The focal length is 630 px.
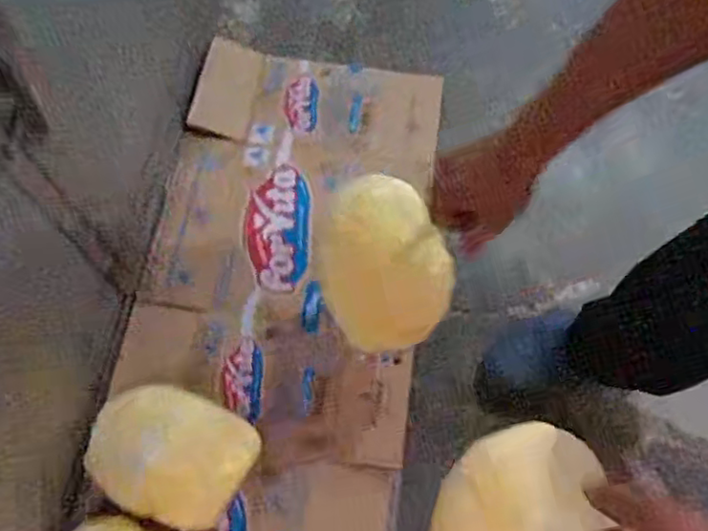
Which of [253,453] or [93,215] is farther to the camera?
[93,215]

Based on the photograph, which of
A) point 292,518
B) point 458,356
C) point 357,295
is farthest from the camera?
point 458,356

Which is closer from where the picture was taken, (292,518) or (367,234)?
(367,234)

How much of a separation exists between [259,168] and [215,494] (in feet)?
1.771

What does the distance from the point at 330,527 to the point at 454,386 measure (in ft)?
0.939

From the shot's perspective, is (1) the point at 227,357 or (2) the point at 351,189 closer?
(2) the point at 351,189

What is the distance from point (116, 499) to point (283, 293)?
14.93 inches

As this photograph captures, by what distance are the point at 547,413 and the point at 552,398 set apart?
0.97 inches

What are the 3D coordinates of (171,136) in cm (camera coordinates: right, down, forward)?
(-31.3, -22.3, 110.7)

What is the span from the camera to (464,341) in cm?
103.9

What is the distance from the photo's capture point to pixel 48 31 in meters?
0.946

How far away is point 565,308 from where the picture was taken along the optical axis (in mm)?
1044

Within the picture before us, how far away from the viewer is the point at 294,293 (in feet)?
3.421

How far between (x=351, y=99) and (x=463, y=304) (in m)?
0.449

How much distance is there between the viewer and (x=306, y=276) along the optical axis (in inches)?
41.47

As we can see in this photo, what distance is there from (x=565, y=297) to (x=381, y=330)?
385mm

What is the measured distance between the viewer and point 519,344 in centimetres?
103.4

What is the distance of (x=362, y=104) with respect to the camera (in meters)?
1.206

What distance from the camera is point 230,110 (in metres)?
1.145

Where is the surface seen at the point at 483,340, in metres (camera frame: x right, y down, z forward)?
(0.215, 0.124, 1.039)

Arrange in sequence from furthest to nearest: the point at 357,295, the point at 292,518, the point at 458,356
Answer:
the point at 458,356 → the point at 292,518 → the point at 357,295

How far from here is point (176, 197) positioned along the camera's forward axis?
3.512 ft

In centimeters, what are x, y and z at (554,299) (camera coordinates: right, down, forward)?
(33.7, 5.7, 104.8)
